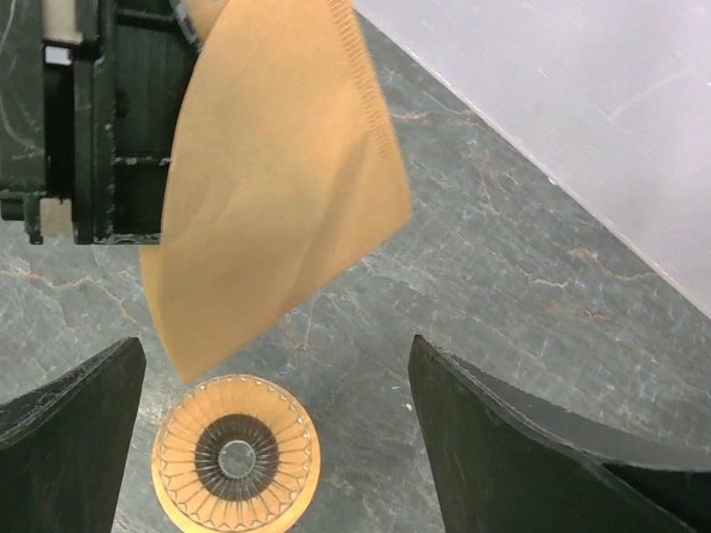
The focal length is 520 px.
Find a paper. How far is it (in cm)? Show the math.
Position in the image: (286, 197)
Opposite edges: (209, 31), (299, 302)
Span in pixels = √((299 − 209)² + (302 − 31)²) = 286 px
Physical span ≈ 9.8 cm
Depth = focal length × physical span / span in pixels = 520 × 9.8 / 286 = 17.8 cm
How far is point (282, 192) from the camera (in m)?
0.17
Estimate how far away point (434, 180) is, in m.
0.65
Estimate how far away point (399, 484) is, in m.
0.51
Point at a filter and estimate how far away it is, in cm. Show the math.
Position in the image: (237, 444)
Opposite edges: (175, 523), (297, 402)
Span in pixels = √((297 − 175)² + (523 − 402)²) = 172 px
Physical span ≈ 11.7 cm
Depth = focal length × physical span / span in pixels = 520 × 11.7 / 172 = 35.4 cm
